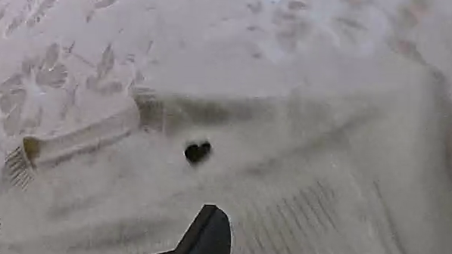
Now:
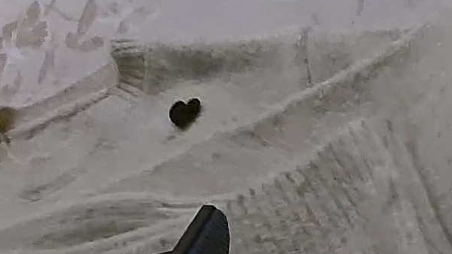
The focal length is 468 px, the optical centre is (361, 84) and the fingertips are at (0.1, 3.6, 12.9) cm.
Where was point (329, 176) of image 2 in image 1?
[311, 203]
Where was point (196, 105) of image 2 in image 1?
[207, 147]
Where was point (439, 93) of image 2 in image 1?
[401, 145]
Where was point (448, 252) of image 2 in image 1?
out of view
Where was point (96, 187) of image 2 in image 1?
[121, 209]
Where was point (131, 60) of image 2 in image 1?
[152, 107]
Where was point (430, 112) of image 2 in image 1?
[389, 158]
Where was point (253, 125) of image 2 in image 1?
[253, 164]
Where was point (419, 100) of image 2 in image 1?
[386, 151]
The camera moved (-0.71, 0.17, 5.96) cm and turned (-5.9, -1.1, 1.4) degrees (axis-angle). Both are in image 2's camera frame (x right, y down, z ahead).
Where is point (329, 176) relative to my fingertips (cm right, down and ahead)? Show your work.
Same point in image 1: (311, 203)
Lens distortion: too large to triangulate
Estimated depth: about 17.6 cm
Right of the camera = (x - centre x) * depth / focal length = (329 - 361) * 17.6 / 468 = -1.2 cm
Down from the camera = (y - centre y) * depth / focal length = (176 - 84) * 17.6 / 468 = 3.5 cm
From the fingertips = (right, down, depth) - fingertips = (-1.2, 3.5, 17.6) - (0.1, 3.6, 12.9) = (-1.3, -0.1, 4.7) cm
Between the fingers? no
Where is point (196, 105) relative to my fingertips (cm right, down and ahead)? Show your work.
Same point in image 1: (207, 147)
Lens distortion: small
Without the rotation = (207, 147) rotated by (5.9, 1.1, -1.4) degrees = (219, 102)
Disparity in x = 219 - 196 = 23 px
Pixels from centre = 219 - 361 = -142 px
Depth = (focal length * move right - pixels from centre * move ahead) / disparity = (468 * (-0.71) - (-142) * 5.96) / 23 = (-332.28 - (-846.32)) / 23 = 514.04 / 23 = 22.3 cm
Right of the camera: about -8.2 cm
Down from the camera: about 1.0 cm
From the fingertips = (right, down, depth) - fingertips = (-8.2, 1.0, 22.3) - (0.1, 3.6, 12.9) = (-8.3, -2.6, 9.4) cm
Between the fingers? no
